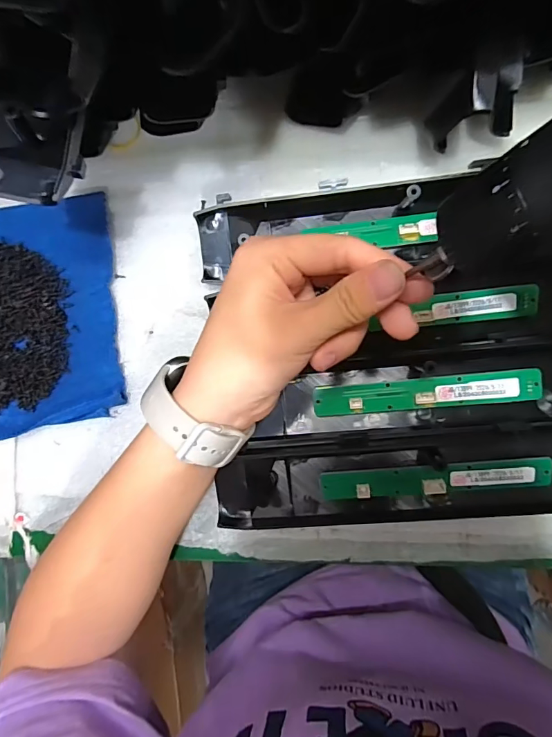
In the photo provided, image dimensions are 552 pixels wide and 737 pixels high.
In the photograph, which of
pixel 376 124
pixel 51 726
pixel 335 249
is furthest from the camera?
pixel 376 124

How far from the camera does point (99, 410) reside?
1.020 feet

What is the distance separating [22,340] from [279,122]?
0.243 m

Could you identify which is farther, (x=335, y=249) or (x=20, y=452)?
(x=20, y=452)

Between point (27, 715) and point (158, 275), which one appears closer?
point (27, 715)

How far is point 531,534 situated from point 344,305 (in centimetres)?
20.1

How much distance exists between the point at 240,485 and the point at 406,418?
118mm

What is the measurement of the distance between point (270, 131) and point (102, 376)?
212mm

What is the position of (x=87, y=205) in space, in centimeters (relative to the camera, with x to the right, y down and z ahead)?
(-13.9, -11.9, 32.4)

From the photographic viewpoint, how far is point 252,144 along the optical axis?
0.318 m

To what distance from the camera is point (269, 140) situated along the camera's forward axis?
0.317 meters

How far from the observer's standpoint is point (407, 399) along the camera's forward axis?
0.915 feet

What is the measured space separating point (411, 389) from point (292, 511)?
0.111 meters

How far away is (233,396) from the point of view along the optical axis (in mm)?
203

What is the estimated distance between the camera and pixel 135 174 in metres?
0.325

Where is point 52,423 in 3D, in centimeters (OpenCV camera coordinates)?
(-16.1, 3.9, 31.3)

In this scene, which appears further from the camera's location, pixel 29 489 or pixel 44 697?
pixel 29 489

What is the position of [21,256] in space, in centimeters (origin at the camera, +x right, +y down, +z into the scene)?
(-18.6, -8.2, 32.1)

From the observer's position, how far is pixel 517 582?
1.563 feet

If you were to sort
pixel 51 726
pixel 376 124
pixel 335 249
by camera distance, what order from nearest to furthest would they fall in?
1. pixel 335 249
2. pixel 51 726
3. pixel 376 124

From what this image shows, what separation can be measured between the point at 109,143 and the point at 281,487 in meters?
0.282

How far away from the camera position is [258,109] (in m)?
0.319

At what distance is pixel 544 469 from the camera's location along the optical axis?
265 mm
